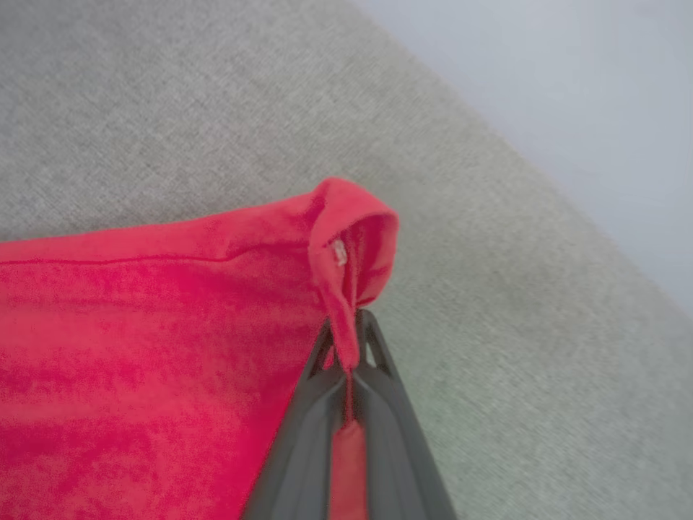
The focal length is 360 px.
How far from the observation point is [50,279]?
135mm

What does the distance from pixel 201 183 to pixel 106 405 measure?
0.306 ft

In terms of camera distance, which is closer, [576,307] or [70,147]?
[70,147]

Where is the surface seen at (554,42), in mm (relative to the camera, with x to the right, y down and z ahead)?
(146, -153, 248)

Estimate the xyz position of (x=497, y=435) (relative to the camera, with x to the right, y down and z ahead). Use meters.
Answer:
(0.071, 0.083, 0.168)

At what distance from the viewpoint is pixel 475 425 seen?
166mm

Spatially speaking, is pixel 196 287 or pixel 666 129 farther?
pixel 666 129

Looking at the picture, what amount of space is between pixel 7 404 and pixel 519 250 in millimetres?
228

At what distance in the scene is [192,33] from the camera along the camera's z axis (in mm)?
166

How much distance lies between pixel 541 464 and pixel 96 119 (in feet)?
0.85

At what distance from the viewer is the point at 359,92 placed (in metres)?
0.18

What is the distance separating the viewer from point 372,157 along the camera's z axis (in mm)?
175

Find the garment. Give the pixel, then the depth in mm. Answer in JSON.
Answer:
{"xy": [96, 361], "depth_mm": 132}

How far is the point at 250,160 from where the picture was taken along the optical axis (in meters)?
0.16

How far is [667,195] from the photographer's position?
0.999 ft

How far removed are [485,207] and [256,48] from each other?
13.9 cm

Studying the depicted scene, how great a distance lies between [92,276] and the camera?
0.451 feet

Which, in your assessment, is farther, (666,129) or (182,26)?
(666,129)
